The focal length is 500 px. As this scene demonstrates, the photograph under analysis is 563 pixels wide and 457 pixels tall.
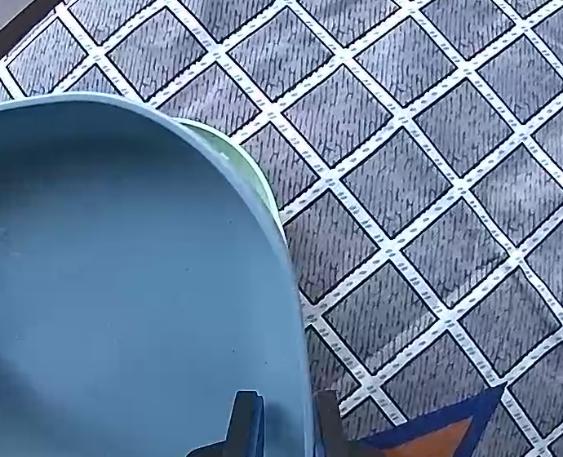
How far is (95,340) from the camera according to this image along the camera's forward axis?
0.451 ft

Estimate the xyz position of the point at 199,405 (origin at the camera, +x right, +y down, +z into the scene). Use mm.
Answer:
(-23, 48, 131)

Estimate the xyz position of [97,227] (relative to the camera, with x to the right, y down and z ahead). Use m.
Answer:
(-0.050, -0.001, 0.131)

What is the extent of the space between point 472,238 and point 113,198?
5.46 inches

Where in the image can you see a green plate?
(244,164)

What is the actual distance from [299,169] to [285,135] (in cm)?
1.6

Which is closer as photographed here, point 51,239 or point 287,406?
point 287,406

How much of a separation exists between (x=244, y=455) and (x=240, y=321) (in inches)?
1.72

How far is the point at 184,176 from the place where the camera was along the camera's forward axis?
0.398 ft

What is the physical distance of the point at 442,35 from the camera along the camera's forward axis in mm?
206

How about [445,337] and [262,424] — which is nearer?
[262,424]

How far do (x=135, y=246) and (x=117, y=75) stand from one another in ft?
0.370

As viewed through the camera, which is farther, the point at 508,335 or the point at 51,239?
the point at 508,335

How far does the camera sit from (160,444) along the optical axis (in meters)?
0.135

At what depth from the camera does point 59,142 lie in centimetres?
12.2

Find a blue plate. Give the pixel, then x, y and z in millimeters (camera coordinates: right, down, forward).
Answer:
[101,307], at (-51, 22, 136)

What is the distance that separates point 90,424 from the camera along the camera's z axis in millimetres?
139

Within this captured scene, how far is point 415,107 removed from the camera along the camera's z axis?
201 millimetres

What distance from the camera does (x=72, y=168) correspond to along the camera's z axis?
12.7 cm
